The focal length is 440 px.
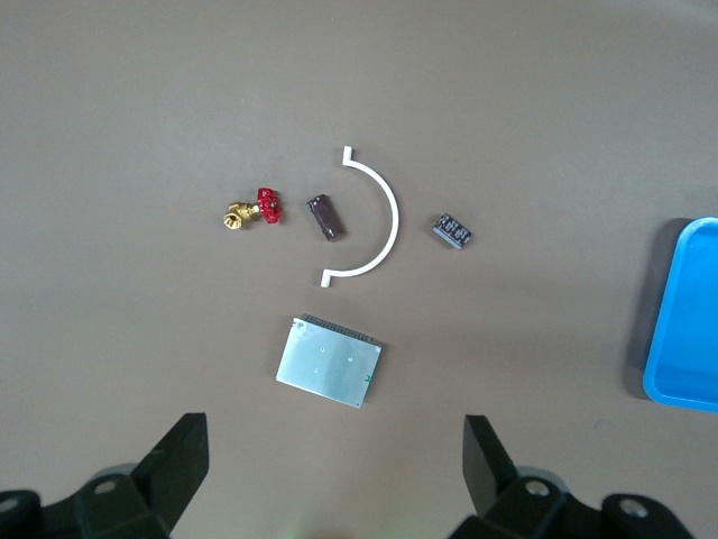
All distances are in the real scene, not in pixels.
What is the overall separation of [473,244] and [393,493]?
0.41m

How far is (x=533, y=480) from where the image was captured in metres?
0.11

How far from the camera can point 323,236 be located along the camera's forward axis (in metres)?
0.64

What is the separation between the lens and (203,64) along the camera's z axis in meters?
0.61

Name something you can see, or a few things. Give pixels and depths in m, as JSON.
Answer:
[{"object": "capacitor", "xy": [325, 217], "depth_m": 0.607}]

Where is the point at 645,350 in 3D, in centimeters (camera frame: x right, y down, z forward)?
(41.1, 11.2, 62.6)

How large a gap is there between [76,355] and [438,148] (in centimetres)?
64.4

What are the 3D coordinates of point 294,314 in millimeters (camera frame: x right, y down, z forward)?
(-102, 61, 655)

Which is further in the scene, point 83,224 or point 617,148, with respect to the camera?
point 83,224

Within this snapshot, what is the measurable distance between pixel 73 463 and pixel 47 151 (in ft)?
1.65

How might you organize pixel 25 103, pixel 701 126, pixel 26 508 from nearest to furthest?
pixel 26 508
pixel 701 126
pixel 25 103

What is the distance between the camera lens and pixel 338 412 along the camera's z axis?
2.204 feet

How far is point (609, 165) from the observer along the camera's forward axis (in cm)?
59.4

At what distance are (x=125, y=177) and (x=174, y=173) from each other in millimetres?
77

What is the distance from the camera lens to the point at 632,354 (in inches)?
24.73

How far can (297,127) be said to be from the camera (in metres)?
0.61

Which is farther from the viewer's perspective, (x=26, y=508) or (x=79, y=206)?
(x=79, y=206)

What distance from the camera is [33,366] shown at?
0.70 meters
